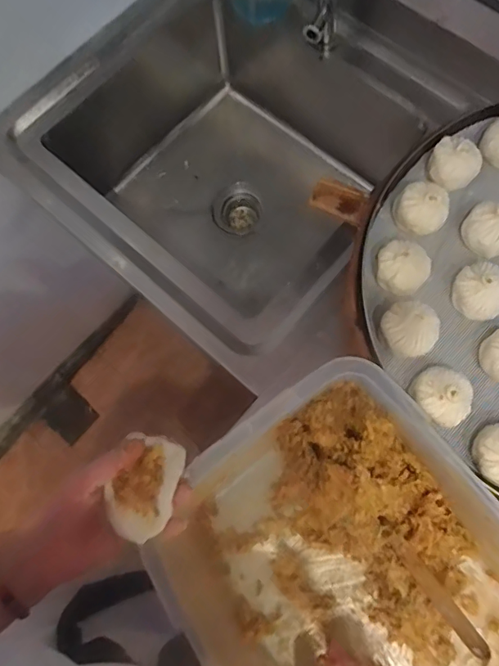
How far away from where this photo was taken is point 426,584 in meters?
0.475

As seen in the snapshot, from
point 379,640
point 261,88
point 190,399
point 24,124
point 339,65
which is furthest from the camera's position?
point 190,399

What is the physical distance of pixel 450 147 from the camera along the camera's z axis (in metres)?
0.553

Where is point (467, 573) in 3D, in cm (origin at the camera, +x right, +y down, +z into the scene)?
(24.0, 26.4, 54.2)

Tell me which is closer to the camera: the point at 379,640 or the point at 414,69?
the point at 379,640

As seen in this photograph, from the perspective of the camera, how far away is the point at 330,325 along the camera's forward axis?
63.1cm

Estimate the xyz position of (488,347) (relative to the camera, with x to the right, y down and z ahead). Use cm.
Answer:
(25.1, 1.5, 50.7)

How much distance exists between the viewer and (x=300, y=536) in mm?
563

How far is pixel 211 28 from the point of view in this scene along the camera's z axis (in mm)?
869

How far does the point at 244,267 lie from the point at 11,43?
20.07 inches

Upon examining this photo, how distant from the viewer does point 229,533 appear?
22.14 inches

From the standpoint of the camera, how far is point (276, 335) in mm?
660

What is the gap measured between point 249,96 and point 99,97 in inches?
15.42

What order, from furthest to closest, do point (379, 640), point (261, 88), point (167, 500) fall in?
point (261, 88)
point (379, 640)
point (167, 500)

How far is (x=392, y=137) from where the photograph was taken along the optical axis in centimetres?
92.3

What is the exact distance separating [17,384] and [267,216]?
0.881 metres

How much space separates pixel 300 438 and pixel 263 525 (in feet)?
0.454

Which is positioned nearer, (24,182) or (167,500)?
(167,500)

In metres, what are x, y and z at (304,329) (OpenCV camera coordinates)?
(0.073, -0.005, 0.643)

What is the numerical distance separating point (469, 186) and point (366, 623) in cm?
51.6

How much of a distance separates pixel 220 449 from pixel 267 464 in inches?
5.44

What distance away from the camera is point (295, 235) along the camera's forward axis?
925mm

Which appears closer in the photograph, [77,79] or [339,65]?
[77,79]
